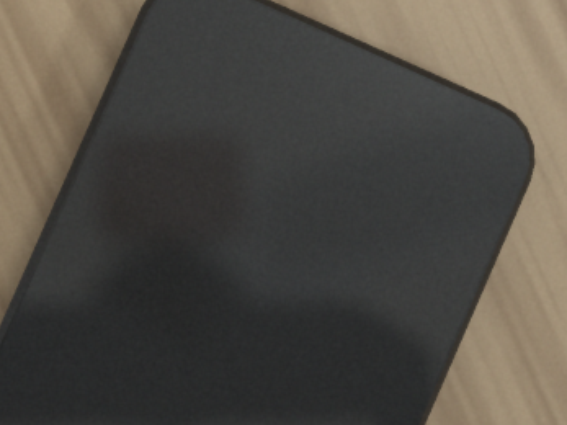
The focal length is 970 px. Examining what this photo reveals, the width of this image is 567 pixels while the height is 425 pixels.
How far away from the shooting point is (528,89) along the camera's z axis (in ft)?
0.60

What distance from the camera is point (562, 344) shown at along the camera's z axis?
7.24 inches

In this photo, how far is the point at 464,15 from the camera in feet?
0.59

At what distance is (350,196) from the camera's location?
170 millimetres

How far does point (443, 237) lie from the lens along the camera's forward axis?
0.565 ft

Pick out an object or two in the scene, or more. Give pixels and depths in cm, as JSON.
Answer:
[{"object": "phone", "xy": [229, 308], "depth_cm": 16.8}]
